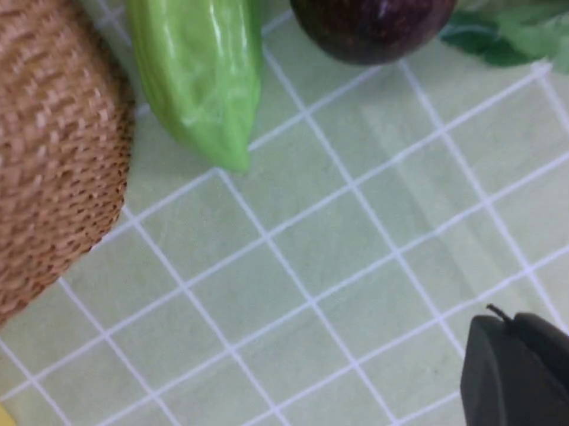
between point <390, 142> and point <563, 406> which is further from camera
Point <390, 142>.
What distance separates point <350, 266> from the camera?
Around 248 mm.
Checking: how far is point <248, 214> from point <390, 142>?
Around 72 mm.
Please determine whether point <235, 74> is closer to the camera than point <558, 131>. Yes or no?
Yes.
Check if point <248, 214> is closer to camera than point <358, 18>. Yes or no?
No.
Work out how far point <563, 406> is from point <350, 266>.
Around 165 mm.
